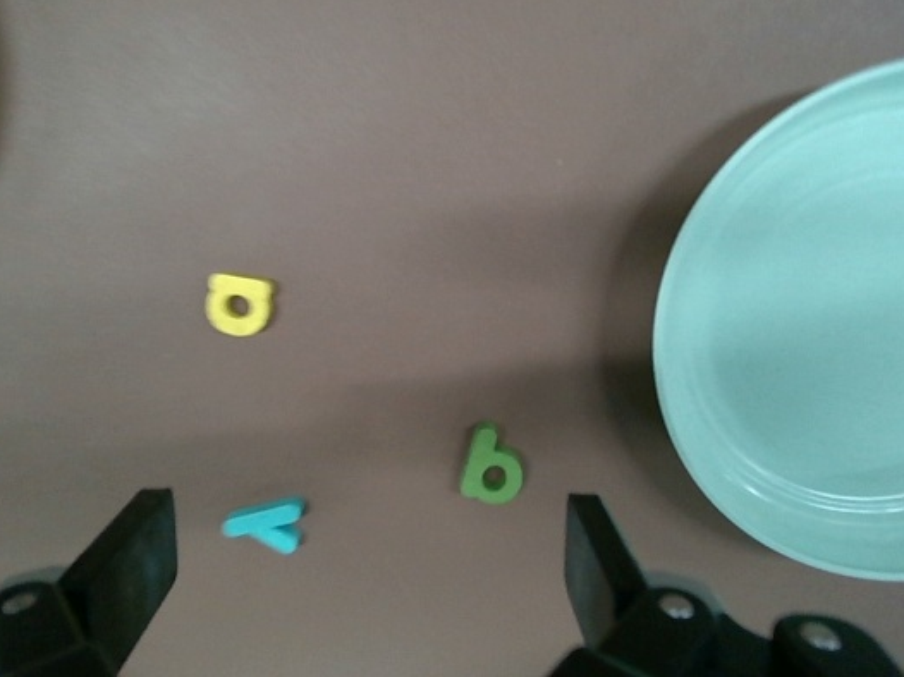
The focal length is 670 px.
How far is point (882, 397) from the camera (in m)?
0.268
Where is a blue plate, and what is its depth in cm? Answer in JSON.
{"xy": [812, 325], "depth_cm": 26.3}
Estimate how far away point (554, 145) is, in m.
0.263
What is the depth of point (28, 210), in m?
0.279
